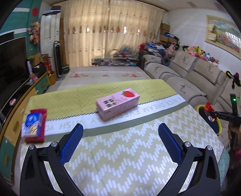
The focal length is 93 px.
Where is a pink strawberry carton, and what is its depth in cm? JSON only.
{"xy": [117, 104], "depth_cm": 23.4}
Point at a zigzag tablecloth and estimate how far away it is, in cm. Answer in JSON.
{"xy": [120, 158], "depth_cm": 15.8}
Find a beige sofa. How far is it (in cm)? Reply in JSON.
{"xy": [188, 75], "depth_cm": 140.2}
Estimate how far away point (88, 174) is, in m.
0.122
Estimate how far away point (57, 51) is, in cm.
151.6
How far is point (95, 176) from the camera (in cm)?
12.2
